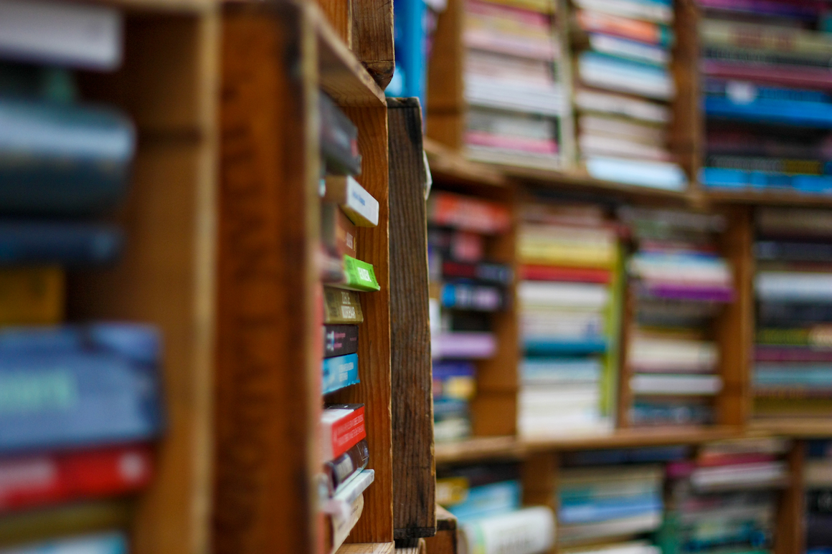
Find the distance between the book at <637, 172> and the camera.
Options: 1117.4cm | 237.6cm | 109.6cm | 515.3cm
237.6cm
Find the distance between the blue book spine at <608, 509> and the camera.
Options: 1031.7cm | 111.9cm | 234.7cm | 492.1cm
234.7cm
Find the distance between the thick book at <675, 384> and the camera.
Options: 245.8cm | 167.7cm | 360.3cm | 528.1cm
245.8cm
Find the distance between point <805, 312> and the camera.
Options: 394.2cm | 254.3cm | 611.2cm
254.3cm
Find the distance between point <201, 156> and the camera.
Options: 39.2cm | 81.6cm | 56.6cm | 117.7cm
117.7cm
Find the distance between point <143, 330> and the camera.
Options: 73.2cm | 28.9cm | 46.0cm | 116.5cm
116.5cm
